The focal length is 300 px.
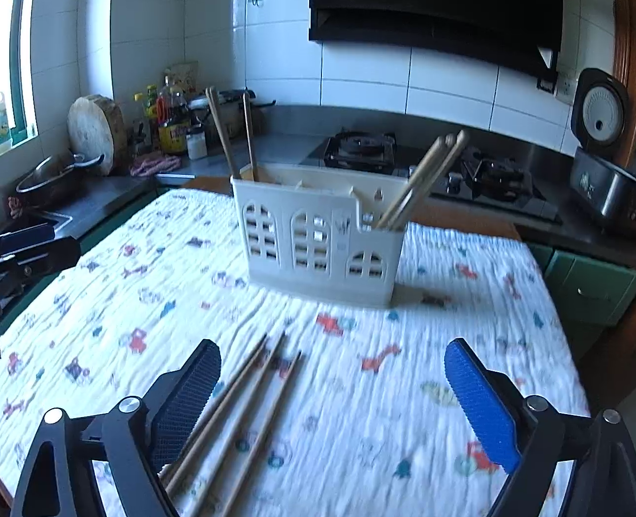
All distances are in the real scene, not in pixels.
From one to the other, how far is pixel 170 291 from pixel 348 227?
0.253 m

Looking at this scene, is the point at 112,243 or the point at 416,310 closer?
the point at 416,310

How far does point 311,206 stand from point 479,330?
246 millimetres

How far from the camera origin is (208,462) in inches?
7.89

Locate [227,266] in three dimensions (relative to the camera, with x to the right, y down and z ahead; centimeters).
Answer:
(-13.1, 1.1, 42.5)

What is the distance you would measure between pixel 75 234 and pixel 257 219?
1.959 ft

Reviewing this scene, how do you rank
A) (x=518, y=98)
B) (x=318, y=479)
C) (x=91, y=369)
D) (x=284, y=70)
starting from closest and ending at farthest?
1. (x=318, y=479)
2. (x=91, y=369)
3. (x=518, y=98)
4. (x=284, y=70)

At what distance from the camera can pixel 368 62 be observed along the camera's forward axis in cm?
93.1

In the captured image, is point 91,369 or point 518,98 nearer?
point 91,369

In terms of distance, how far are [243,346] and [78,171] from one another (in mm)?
945

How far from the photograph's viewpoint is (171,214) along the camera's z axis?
0.561 m

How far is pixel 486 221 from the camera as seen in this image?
0.562 meters

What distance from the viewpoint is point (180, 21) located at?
3.071 feet

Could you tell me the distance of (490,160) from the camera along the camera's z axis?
806mm

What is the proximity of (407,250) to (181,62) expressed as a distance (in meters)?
1.296

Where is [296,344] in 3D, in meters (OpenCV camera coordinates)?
(-0.023, 0.090, 0.309)

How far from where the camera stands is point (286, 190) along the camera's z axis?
0.295 metres

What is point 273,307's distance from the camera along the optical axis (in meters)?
0.360

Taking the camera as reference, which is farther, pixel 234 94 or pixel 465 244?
pixel 234 94

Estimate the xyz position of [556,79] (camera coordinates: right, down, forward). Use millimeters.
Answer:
(827, -635, 672)

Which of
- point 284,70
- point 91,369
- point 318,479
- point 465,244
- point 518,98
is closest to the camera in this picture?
point 318,479

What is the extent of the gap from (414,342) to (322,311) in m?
0.113

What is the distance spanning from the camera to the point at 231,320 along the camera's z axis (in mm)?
337
